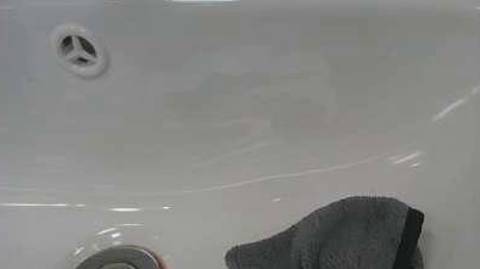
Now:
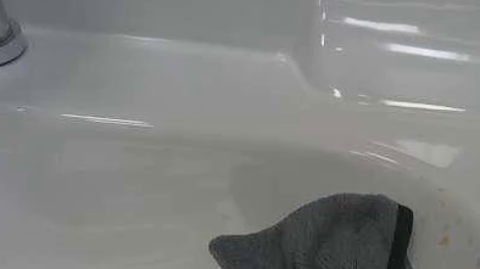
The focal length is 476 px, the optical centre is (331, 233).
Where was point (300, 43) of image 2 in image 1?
out of view
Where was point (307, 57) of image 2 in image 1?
out of view
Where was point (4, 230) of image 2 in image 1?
[144, 121]
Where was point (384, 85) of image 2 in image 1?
out of view
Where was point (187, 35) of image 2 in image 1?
out of view
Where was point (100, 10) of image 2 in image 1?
out of view
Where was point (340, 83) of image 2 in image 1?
out of view
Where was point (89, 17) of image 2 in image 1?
out of view
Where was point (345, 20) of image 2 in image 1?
out of view
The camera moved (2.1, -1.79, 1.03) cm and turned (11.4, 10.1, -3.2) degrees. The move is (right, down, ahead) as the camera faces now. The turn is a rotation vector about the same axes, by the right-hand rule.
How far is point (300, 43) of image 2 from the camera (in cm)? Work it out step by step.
Match in image 1: out of view, so can't triangulate
Estimated depth ≈ 29.4 cm
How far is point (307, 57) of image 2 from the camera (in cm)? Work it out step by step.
Match in image 1: out of view, so can't triangulate
Estimated depth ≈ 29.4 cm
